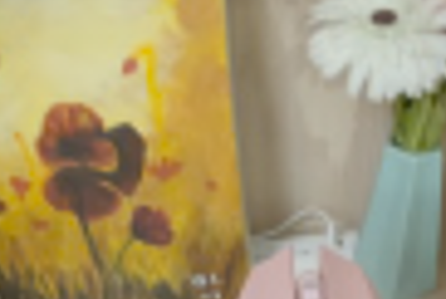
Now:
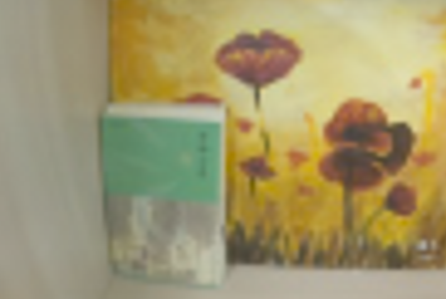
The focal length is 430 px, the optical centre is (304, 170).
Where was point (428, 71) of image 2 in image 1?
[145, 44]
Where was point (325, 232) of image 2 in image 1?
[78, 271]
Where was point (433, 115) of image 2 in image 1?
[164, 106]
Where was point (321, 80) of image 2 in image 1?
[20, 86]
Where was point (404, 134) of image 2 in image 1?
[130, 140]
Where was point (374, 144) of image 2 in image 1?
[96, 158]
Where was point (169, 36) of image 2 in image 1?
out of view
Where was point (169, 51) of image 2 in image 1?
out of view
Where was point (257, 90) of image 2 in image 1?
out of view
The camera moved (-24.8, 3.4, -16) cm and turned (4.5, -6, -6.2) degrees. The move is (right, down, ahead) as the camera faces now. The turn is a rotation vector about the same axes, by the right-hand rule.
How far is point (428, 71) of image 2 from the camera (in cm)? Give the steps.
In image 1: (145, 44)
Lens distortion: too large to triangulate
Depth ≈ 52.4 cm
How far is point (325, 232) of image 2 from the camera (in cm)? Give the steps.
In image 1: (78, 271)
Lens distortion: too large to triangulate
Depth ≈ 59.3 cm
